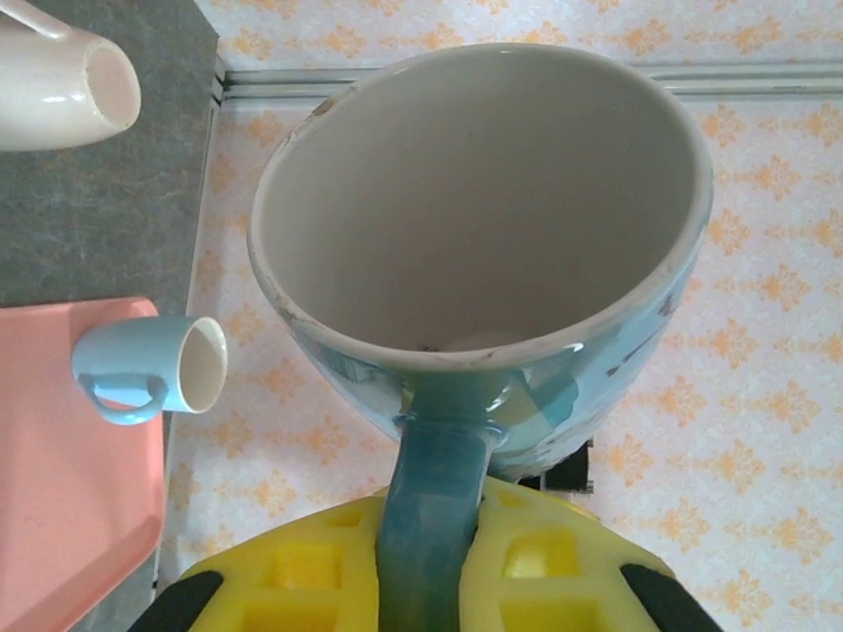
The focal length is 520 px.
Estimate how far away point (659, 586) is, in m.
0.059
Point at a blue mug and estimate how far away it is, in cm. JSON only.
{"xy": [150, 365], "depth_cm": 40.8}
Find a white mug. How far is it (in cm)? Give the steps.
Location: (71, 88)
Edges: (70, 26), (70, 146)
Size in pixels = 146 - 26 = 120 px
Actual size ≈ 7.2 cm
Depth = focal length · actual size / size in pixels = 520 · 7.2 / 120 = 31.2 cm
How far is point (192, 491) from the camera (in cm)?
65.8
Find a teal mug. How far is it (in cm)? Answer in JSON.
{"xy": [478, 224], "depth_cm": 14.2}
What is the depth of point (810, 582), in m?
0.574
